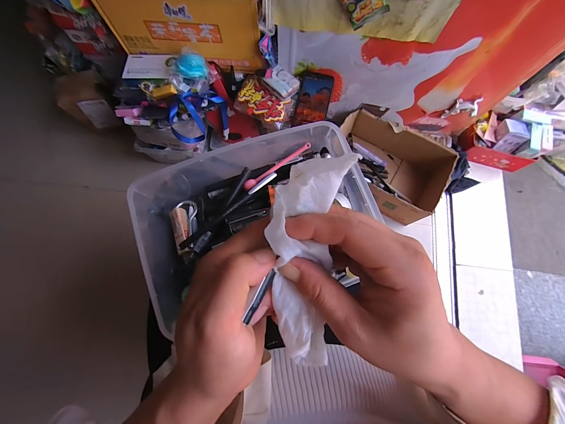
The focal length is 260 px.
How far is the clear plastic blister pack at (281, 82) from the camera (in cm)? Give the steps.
Endpoints: (267, 69), (294, 93)
Actual size ~ 8.8 cm
Size in pixels = sqrt((294 - 267)**2 + (93 - 69)**2) = 36 px
Distance = focal length * actual size / size in pixels = 260 * 8.8 / 36 = 63.6 cm
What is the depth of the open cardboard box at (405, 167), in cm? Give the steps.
Endpoints: (340, 127), (449, 182)
Actual size ~ 36.6 cm
Size in pixels = sqrt((449 - 340)**2 + (182 - 127)**2) = 122 px
Distance = focal length * actual size / size in pixels = 260 * 36.6 / 122 = 78.0 cm
